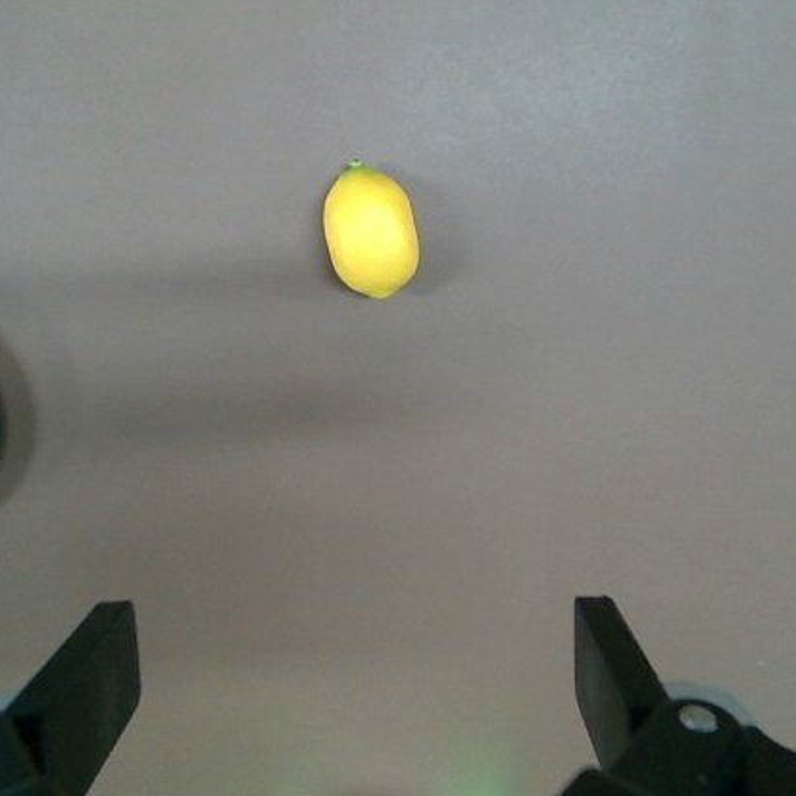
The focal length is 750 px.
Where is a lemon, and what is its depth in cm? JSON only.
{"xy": [370, 218], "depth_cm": 46.9}
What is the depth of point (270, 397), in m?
0.559
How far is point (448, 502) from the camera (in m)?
0.576
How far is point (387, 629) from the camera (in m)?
0.602
